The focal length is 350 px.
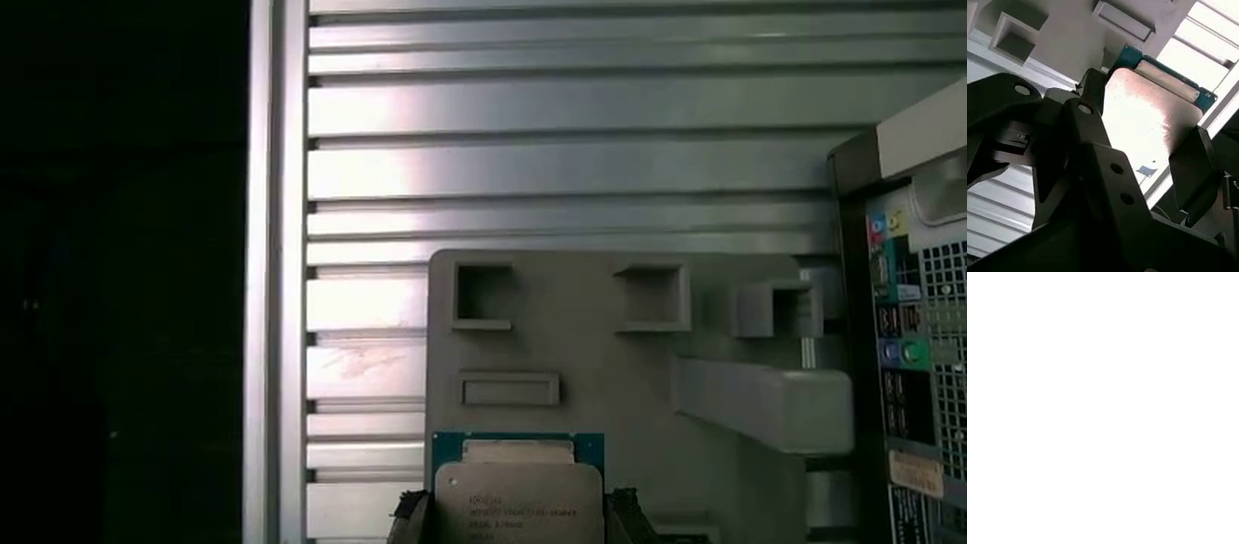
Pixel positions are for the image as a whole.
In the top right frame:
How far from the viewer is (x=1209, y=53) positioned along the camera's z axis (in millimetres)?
336

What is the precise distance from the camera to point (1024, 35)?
1.085 ft

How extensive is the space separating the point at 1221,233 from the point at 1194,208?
33mm

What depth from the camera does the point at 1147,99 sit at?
14.2cm

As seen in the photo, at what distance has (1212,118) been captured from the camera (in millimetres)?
378

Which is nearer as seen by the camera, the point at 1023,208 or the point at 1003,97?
the point at 1003,97

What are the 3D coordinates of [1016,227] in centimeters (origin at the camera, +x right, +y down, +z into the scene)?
(-12.7, 13.6, 51.6)

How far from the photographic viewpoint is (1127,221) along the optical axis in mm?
74

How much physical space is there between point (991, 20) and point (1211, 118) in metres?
0.248

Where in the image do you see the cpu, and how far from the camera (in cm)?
(1147, 116), 14.6 cm

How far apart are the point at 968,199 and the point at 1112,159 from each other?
0.444 meters

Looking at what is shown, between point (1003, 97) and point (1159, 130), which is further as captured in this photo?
point (1159, 130)

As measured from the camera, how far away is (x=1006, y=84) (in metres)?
0.107

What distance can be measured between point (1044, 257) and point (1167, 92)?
0.091m

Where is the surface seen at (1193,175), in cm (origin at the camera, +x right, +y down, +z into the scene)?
(3.6, 1.6, 13.8)

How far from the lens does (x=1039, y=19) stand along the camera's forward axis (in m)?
0.308

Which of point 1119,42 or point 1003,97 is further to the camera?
point 1119,42

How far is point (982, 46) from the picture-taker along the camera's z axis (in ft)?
1.153
